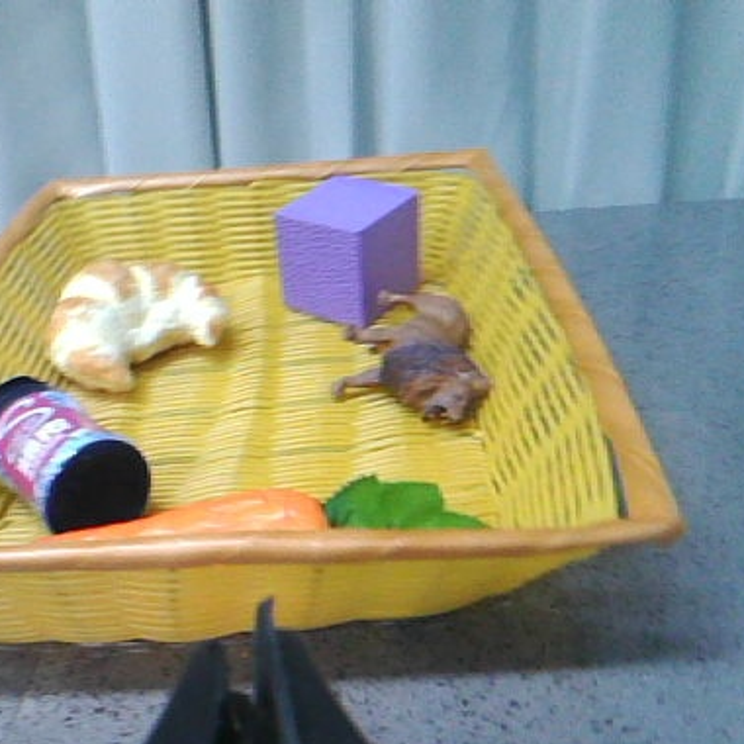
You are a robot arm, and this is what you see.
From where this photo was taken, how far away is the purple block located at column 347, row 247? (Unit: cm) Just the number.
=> 51.6
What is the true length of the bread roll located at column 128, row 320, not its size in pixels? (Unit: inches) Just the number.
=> 3.7
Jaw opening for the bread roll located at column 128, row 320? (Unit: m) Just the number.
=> 0.057
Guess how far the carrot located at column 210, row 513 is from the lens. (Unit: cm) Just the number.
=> 34.2
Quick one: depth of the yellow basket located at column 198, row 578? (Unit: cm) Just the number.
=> 29.8
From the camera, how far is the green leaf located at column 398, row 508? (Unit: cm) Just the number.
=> 32.5
